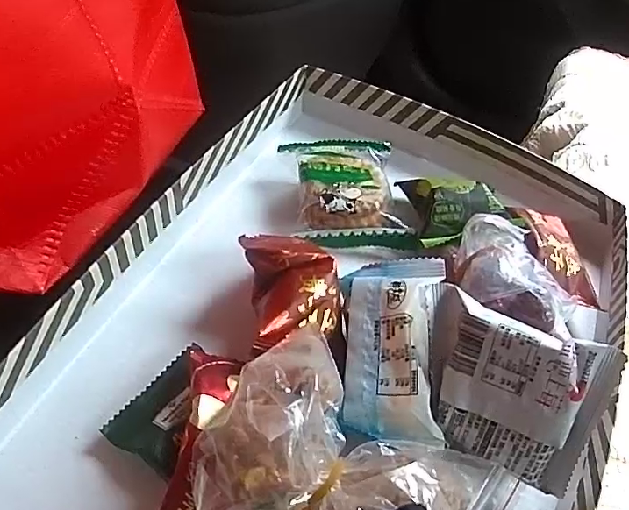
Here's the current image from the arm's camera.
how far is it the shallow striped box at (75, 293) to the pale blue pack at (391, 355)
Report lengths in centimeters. 12.9 centimeters
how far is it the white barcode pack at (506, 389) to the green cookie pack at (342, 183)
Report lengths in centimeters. 13.6 centimeters
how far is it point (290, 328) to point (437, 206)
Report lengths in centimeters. 11.1 centimeters
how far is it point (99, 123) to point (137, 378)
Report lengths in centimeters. 10.7 centimeters
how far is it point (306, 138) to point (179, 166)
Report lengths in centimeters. 9.7 centimeters
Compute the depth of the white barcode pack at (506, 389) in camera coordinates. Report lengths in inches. 7.5 inches
